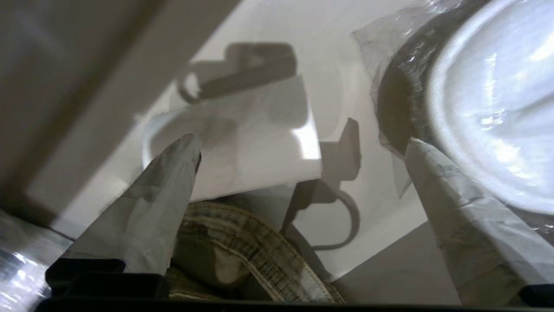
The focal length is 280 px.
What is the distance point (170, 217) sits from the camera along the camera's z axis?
0.10 m

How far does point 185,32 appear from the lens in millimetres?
184

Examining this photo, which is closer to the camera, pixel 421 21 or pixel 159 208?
pixel 159 208

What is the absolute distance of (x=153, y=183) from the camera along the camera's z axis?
0.338 feet

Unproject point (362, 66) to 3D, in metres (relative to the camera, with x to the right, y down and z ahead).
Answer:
(0.057, -0.061, 0.187)

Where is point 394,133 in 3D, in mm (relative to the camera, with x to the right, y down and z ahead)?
(90, -19, 213)

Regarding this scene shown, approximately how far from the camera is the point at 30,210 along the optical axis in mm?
231

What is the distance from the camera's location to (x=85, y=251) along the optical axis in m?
0.08

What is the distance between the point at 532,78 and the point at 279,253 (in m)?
0.17

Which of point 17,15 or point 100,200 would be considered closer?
point 17,15

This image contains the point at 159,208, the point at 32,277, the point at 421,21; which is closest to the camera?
the point at 159,208

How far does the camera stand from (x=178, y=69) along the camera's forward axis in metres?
0.19

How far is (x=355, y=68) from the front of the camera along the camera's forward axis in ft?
0.62

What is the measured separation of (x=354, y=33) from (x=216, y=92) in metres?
0.10

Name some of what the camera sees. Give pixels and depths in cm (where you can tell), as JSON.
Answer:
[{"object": "small white paper roll", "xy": [256, 143]}, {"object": "grey-green denim garment", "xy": [242, 246], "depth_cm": 17.8}, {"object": "wrapped slipper", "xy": [488, 99], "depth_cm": 14.6}]

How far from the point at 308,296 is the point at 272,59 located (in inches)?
6.33

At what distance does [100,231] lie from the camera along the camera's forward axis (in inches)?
3.30

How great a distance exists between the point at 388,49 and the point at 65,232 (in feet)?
0.97
